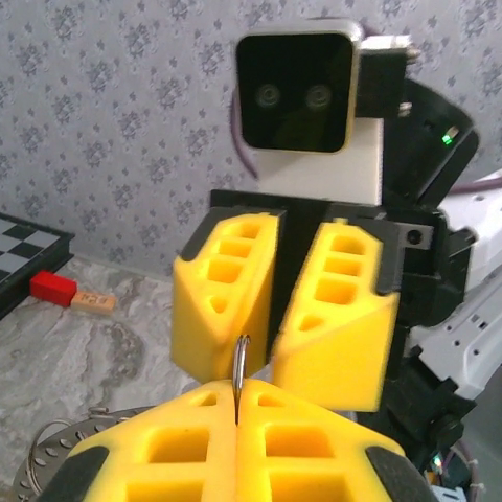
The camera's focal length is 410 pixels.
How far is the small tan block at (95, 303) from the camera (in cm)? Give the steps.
True size: about 6.1 cm
Edges: (72, 299), (113, 306)
Size in the image = sqrt((113 - 72)^2 + (306 - 299)^2) = 42 px
Distance from the camera = focal length * true size / size in the image = 410 * 6.1 / 42 = 59.5 cm
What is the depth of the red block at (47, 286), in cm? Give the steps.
True size: about 6.7 cm
Edges: (30, 281), (74, 295)
Size in the image = sqrt((74 - 30)^2 + (295 - 281)^2) = 46 px
Distance from the camera = focal length * true size / size in the image = 410 * 6.7 / 46 = 59.7 cm
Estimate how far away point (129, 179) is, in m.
0.728
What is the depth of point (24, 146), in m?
0.727
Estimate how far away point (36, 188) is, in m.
0.762
